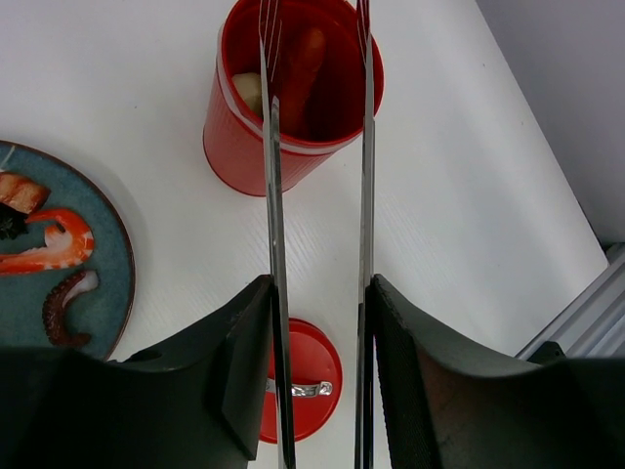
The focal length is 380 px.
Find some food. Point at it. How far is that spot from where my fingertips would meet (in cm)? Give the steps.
Where the fingertips would meet: at (319, 284), depth ≈ 14.9 cm
Food: at (22, 194), depth ≈ 27.5 cm
Forward = object depth − fingertip depth = 27.5 − 14.9 = 12.6 cm
Right of the fingertips ≈ -21.6 cm
Down from the fingertips ≈ -4.8 cm
Straight-line distance = √(forward² + right² + down²) = √(12.6² + (-21.6)² + (-4.8)²) = 25.5 cm
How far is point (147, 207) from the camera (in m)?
0.331
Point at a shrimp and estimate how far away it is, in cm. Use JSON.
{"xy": [70, 246], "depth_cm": 29.0}
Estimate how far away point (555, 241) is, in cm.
48.6
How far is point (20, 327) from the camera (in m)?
0.286
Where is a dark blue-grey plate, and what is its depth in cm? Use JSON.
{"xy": [99, 313], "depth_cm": 29.7}
